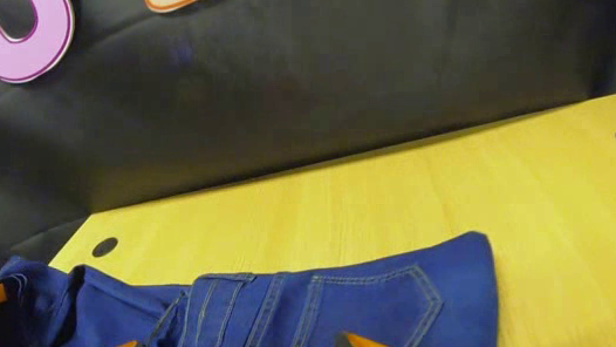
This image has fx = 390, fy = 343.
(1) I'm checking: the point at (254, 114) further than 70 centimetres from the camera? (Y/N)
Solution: N.
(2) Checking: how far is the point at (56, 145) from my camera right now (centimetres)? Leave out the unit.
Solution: 54.7
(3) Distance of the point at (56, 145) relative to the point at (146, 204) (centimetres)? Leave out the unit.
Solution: 20.4
